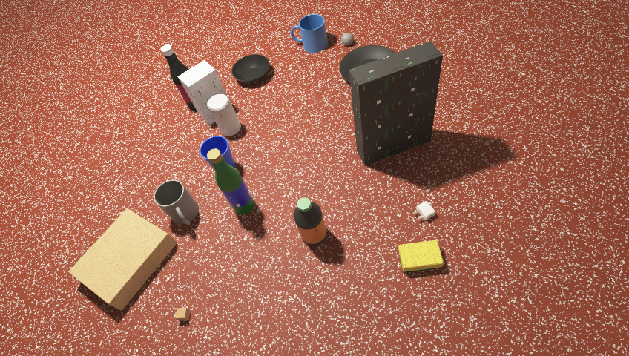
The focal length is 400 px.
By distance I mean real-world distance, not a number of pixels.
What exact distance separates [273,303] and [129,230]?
1.394 feet

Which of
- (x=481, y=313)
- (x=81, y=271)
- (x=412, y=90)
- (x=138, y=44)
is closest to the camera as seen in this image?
(x=481, y=313)

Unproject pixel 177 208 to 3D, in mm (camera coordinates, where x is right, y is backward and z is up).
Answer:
(-345, -998, -76)

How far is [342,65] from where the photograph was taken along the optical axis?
129.3 centimetres

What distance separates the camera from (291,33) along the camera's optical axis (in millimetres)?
1371

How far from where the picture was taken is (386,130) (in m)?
0.993

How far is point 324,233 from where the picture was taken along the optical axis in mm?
959

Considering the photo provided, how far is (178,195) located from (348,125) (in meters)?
0.524

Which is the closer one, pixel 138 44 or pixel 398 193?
pixel 398 193

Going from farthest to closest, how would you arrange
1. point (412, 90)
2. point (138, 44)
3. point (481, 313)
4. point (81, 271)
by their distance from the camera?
point (138, 44) > point (81, 271) > point (412, 90) > point (481, 313)

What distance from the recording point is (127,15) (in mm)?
1710

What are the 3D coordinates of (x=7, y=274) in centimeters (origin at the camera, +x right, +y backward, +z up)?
(-82.9, -106.6, -26.1)

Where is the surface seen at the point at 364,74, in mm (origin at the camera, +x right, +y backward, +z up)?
(109, -857, 224)

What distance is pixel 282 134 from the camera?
3.920ft

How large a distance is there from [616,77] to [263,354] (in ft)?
3.955

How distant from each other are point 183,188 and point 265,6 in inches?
36.52

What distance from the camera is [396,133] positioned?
3.335 ft

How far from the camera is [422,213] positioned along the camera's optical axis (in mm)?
962

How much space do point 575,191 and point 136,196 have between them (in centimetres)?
116.1

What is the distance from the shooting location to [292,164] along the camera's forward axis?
1.127 metres

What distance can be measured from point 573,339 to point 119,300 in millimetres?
988

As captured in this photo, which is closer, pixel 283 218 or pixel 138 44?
pixel 283 218

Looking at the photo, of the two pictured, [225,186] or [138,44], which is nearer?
[225,186]
